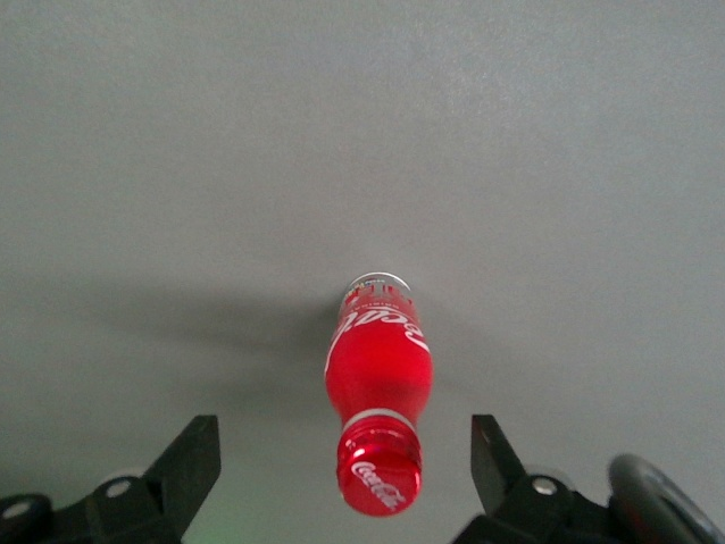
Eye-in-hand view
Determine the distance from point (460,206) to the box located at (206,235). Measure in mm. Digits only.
Not in view.
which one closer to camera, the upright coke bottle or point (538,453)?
upright coke bottle
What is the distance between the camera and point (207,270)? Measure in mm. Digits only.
308
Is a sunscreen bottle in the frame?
No.
